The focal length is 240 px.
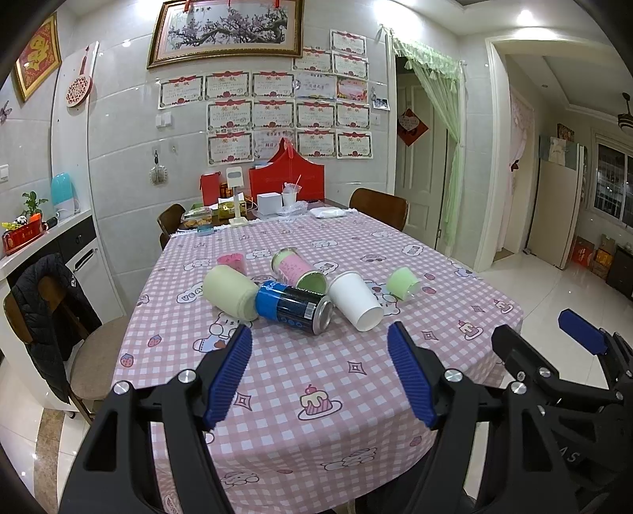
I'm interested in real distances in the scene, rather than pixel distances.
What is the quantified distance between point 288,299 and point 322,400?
6.36 inches

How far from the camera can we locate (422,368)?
8.1cm

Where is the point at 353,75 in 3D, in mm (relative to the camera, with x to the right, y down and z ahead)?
(239, -1301, 1291)

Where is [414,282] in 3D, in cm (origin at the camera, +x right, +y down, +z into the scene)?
(18.1, 3.3, 43.3)

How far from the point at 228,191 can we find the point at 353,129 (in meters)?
0.932

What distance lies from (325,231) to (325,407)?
0.653m

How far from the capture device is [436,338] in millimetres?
358

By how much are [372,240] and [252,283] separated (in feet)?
1.551

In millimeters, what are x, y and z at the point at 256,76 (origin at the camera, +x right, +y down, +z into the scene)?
(-370, -1129, 1102)

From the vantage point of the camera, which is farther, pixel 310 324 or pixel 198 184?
pixel 198 184

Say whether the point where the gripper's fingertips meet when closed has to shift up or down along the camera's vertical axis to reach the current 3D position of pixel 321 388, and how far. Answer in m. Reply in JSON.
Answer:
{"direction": "down", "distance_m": 0.124}

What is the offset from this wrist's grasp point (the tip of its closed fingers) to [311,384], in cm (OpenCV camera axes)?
(-1.0, 12.1, 16.0)

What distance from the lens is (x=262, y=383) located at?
0.289 meters

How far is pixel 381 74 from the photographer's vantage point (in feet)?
4.402

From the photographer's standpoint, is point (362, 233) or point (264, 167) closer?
point (362, 233)

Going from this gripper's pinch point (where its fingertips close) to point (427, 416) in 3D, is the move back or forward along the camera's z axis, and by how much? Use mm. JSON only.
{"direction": "back", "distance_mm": 64}

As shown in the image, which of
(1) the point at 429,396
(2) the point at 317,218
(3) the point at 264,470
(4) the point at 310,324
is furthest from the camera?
(2) the point at 317,218

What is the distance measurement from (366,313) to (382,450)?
0.219 m

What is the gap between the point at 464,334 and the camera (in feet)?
1.179

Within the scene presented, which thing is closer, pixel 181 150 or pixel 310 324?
pixel 310 324

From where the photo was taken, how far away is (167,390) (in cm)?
6.4

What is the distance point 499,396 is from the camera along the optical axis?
6.5 centimetres

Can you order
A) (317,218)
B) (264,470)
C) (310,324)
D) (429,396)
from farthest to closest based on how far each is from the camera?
1. (317,218)
2. (310,324)
3. (264,470)
4. (429,396)

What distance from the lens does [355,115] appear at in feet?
4.698

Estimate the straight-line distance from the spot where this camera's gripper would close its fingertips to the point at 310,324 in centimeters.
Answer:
22.8

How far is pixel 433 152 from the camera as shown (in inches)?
82.41

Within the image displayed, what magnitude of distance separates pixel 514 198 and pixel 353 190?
2.465 metres
